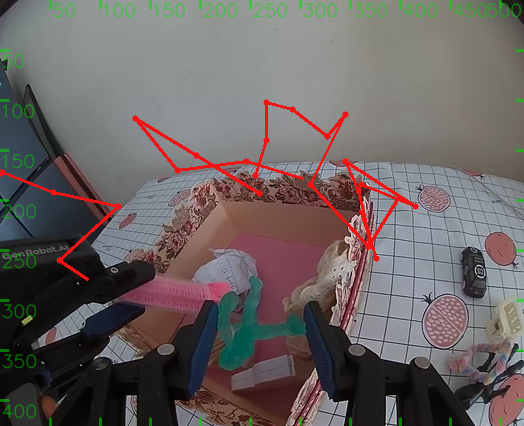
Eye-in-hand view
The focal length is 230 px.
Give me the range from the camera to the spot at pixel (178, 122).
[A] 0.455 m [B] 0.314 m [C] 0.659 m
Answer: C
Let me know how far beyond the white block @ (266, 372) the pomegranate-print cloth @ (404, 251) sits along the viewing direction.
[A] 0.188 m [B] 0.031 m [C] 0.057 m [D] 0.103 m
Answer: D
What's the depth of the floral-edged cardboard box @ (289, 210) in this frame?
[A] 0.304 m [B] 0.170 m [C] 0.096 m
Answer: A
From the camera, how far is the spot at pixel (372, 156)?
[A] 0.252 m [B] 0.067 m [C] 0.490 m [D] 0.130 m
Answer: C
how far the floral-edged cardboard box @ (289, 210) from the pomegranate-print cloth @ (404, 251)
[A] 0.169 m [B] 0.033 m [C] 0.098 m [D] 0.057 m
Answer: A
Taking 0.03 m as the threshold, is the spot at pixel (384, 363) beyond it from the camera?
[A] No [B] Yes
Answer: B
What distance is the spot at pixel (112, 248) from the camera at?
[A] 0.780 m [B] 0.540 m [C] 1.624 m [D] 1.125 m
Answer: B
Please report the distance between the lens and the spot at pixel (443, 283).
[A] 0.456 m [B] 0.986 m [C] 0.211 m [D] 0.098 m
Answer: C
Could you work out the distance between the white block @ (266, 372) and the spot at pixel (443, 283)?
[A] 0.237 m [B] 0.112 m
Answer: A
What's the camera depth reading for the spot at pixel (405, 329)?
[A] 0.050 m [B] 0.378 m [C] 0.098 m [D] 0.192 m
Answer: D
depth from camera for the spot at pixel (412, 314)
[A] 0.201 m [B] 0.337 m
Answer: A
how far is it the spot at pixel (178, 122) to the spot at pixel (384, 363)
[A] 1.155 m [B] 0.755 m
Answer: B
